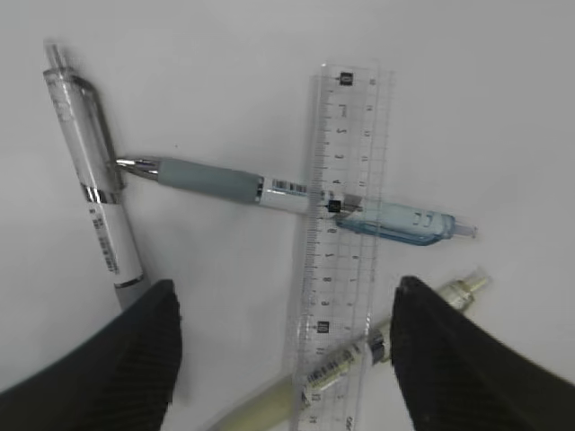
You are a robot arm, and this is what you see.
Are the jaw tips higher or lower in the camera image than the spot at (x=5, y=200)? The jaw tips are lower in the camera image.
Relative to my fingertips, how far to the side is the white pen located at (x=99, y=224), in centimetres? I'd say 6.9 cm to the left.
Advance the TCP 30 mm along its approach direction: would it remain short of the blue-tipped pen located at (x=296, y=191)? Yes.
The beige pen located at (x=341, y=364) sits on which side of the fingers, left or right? My answer: right.
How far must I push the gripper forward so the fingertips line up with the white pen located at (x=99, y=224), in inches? I'd say 2.0 in.
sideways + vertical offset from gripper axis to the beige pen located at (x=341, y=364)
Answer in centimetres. Move the gripper 2.4 cm to the right and 6.8 cm down.
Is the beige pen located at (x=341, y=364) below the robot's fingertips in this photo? Yes.
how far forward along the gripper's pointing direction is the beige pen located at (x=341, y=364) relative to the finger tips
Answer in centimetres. 4.1 cm forward.
